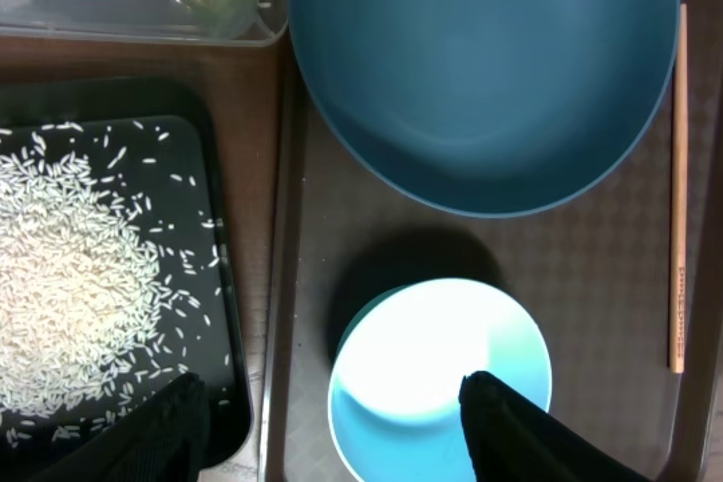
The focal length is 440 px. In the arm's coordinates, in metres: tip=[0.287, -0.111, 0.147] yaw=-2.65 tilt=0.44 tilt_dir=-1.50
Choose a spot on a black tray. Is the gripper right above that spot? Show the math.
Black tray: pixel (101, 105)
Spot straight below the gripper: (278, 286)
Gap right in the image ≈ -0.092 m
Gap up in the image ≈ 0.096 m
Image right, in the arm's axes = (cos(yaw), sin(yaw)) = (cos(-2.65), sin(-2.65)) = (-0.882, -0.472)
Image up, in the arm's axes = (-sin(yaw), cos(yaw)) = (0.472, -0.882)
Move = gap right * image right + gap up * image up = -0.092 * (-0.882, -0.472) + 0.096 * (0.472, -0.882) = (0.126, -0.041) m
Target = tip + move = (0.287, -0.111) + (0.126, -0.041) = (0.413, -0.152) m
Length of the move = sqrt(0.126^2 + (-0.041)^2) = 0.133 m
Lined up (within 0.02 m)? 0.133 >= 0.02, so no
